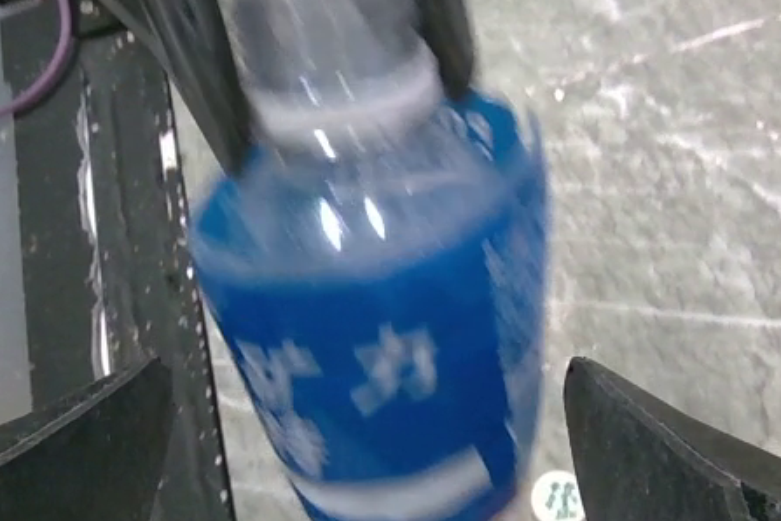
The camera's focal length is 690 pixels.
Which way should the gripper drift, right or left, to steer clear of the white cap at (558, 504)?
=> left
Which side of the white cap at (558, 504) would you tap to send it toward the middle of the picture, right or left?
=> right
